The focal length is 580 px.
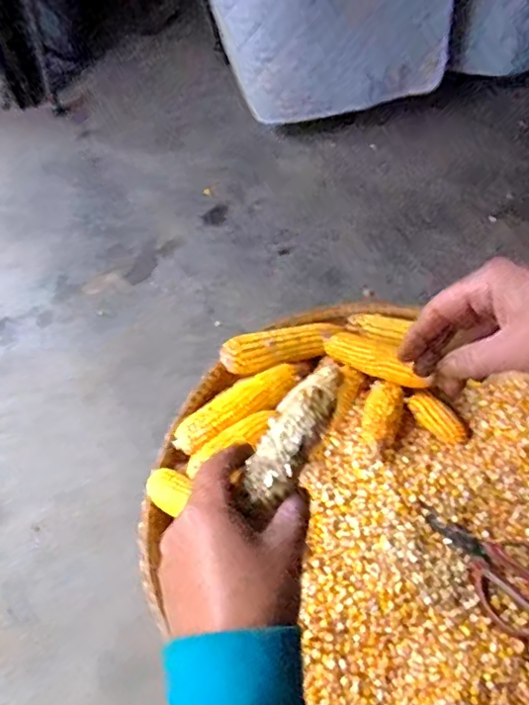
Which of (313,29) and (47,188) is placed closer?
(313,29)

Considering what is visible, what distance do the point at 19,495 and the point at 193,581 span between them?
0.62 meters

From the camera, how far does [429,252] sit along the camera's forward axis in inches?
38.70

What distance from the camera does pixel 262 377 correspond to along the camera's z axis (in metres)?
0.78

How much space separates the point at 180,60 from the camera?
4.294 ft

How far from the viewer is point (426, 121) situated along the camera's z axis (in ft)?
4.03

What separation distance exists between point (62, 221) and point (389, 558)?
83.7 cm

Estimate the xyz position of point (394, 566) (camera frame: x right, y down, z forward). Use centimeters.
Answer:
(14.7, 24.3, 64.7)

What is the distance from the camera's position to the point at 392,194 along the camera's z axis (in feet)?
3.42

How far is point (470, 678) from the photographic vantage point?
1.913 feet

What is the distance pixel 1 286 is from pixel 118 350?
24.5 centimetres

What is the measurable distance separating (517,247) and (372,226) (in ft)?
0.79

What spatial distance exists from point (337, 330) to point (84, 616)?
51.7 cm

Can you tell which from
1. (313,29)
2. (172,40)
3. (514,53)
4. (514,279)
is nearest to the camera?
(514,279)

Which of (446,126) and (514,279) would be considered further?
(446,126)

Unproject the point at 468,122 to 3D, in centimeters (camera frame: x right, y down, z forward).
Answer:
(42.5, -47.9, 122.0)

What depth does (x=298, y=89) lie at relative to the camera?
3.589 ft

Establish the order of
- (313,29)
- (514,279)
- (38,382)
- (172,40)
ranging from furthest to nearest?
(172,40) > (313,29) > (38,382) > (514,279)

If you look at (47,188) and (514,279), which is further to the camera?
(47,188)

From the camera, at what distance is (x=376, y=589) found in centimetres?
63.5

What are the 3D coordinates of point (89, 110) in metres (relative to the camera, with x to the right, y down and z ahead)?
(-0.370, -0.512, 1.256)

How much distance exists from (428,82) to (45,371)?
886mm

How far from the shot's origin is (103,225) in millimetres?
1083
